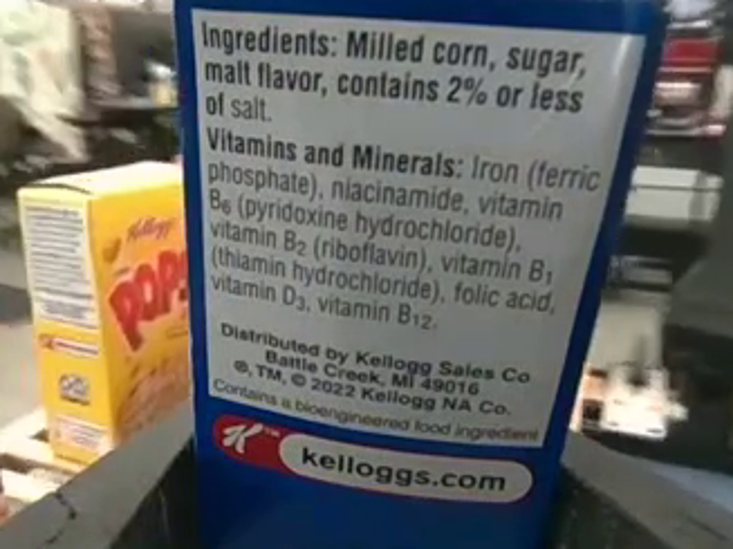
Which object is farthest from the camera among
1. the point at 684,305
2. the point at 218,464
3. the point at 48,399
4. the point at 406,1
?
the point at 684,305

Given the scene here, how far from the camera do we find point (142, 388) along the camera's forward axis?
303 millimetres

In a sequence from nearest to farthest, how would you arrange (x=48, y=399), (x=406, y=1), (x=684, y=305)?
(x=406, y=1)
(x=48, y=399)
(x=684, y=305)

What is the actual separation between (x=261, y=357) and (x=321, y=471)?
0.050 feet

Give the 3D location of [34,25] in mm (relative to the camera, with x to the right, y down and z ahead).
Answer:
(-2204, -1656, 4656)

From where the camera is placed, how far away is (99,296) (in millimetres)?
280

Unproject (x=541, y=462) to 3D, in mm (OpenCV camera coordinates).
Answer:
(18, 20, 79)

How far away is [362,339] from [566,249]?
2.1 centimetres

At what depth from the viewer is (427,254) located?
71 mm

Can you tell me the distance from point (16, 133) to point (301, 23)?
5.330 m

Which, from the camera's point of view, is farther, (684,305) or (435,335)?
(684,305)

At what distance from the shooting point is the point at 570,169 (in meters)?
0.067

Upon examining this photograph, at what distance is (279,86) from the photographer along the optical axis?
66 millimetres

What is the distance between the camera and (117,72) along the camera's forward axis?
4331mm

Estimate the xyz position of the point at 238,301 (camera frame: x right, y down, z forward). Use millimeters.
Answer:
(-13, 3, 75)

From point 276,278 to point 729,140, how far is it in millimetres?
650

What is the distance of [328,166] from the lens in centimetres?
6.9

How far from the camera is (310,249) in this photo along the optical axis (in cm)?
7.2

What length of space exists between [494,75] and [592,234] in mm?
17

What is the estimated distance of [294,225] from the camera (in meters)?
0.071

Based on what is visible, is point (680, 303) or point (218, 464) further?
point (680, 303)

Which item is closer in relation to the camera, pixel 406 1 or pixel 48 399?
pixel 406 1

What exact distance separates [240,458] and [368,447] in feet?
0.050
